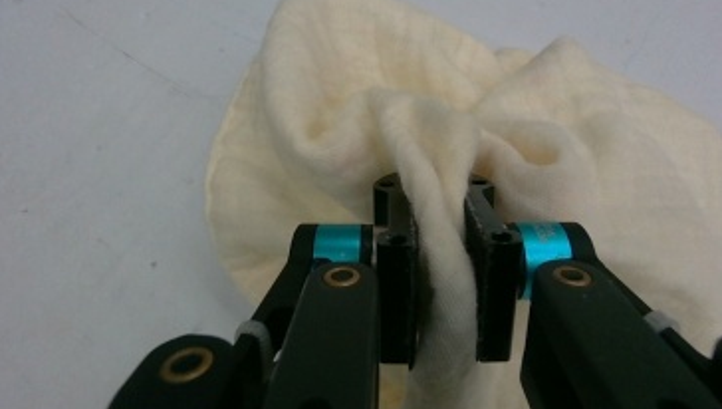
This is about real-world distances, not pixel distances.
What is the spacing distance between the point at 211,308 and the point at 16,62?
0.171 m

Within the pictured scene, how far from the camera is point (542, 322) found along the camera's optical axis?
66 mm

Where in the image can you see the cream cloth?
(560, 153)

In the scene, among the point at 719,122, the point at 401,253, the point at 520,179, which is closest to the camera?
the point at 401,253

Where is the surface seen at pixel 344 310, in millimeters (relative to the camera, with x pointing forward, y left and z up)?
(62, 2, -15)

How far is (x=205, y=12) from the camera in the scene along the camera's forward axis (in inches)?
8.35

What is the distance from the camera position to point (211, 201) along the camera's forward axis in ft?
0.554

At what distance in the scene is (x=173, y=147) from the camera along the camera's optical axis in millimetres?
186

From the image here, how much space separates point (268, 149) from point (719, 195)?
0.158m

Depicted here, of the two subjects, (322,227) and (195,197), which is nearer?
(322,227)

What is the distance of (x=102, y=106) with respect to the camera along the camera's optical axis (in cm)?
20.1

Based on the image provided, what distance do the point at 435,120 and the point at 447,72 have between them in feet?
0.162

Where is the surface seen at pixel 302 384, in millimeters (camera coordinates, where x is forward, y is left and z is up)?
(50, 7, -20)

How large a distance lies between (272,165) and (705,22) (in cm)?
18.5

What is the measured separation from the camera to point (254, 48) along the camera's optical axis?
0.199 meters

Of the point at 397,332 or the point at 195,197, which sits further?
the point at 195,197

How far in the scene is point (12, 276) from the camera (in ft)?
0.579

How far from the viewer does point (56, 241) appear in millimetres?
179
